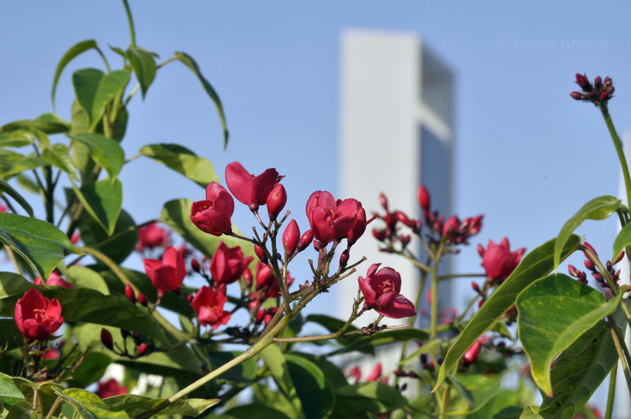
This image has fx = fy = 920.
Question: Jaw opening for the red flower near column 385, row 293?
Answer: 2.5 cm

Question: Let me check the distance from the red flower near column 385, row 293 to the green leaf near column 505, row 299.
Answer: 6.0 cm

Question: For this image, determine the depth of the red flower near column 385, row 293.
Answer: 38.2 cm

